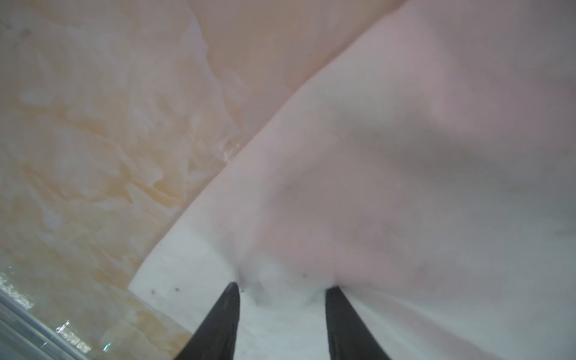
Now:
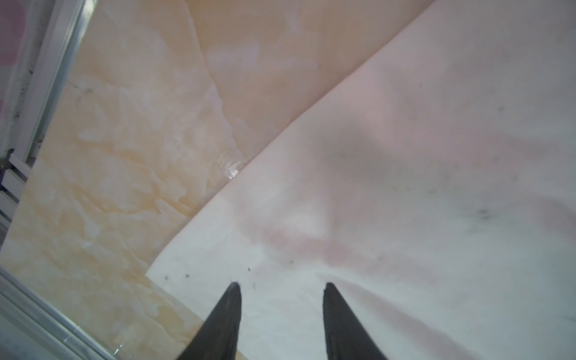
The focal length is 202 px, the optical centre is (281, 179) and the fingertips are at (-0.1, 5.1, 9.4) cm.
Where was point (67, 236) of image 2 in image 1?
[24, 227]
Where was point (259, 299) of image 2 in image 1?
[264, 316]
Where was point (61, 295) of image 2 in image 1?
[26, 295]
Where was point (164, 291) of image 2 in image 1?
[151, 306]
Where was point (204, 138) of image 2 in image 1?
[184, 101]
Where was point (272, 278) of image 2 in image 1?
[279, 294]
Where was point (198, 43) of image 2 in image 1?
out of view
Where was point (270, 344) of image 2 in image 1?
out of view
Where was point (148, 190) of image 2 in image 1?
[114, 172]
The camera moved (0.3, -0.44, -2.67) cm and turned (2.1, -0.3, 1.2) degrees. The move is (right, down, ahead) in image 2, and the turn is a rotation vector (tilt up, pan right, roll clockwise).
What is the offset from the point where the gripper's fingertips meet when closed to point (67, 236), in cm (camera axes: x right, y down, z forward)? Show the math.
Match in image 1: (24, 227)
Lens distortion: small
Corrected for the turn = (24, 227) rotated by (-2.1, 0.3, -1.2) degrees = (25, 240)
Disparity in x = 25 - 67 = -42 px
Pixels from centre = 25 - 281 = -256 px
Depth = (focal length × move right - pixels from centre × move ahead) / disparity = (202 × 0.3 - (-256) × (-2.67)) / (-42) = (60.6 - 683.52) / (-42) = -622.92 / (-42) = 14.8 cm
Right of the camera ≈ -15.8 cm
Down from the camera ≈ 3.9 cm
From the fingertips = (right, down, depth) - fingertips = (-15.8, 3.9, 14.8) - (-0.1, 5.1, 9.4) = (-15.7, -1.2, 5.4) cm
If I closed now, would that point be between the fingertips? no
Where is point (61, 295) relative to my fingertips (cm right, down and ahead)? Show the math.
Match in image 1: (26, 295)
Lens distortion: small
Corrected for the turn = (26, 295) rotated by (-2.1, 0.3, -1.2) degrees = (26, 310)
Disparity in x = 26 - 61 = -35 px
Pixels from centre = 26 - 281 = -255 px
Depth = (focal length × move right - pixels from centre × move ahead) / disparity = (202 × 0.3 - (-255) × (-2.67)) / (-35) = (60.6 - 680.85) / (-35) = -620.25 / (-35) = 17.7 cm
Right of the camera ≈ -19.4 cm
Down from the camera ≈ 9.5 cm
From the fingertips = (right, down, depth) - fingertips = (-19.4, 9.5, 17.7) - (-0.1, 5.1, 9.4) = (-19.3, 4.4, 8.3) cm
If I closed now, would that point be between the fingertips? no
